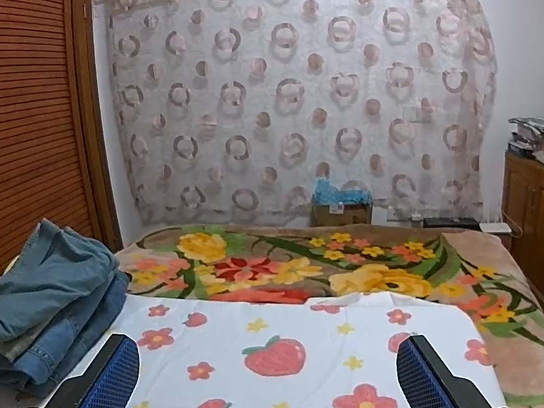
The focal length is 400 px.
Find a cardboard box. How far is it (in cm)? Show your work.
Location: (323, 214)
Endpoints: (312, 215), (371, 214)
Apparent span = √((371 − 312)² + (215 − 214)²) = 59 px
True span ≈ 32.8 cm
Depth = focal length × true span / apparent span = 400 × 32.8 / 59 = 222.4 cm
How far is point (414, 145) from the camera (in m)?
2.155
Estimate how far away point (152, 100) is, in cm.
228.4
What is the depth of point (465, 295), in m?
1.117
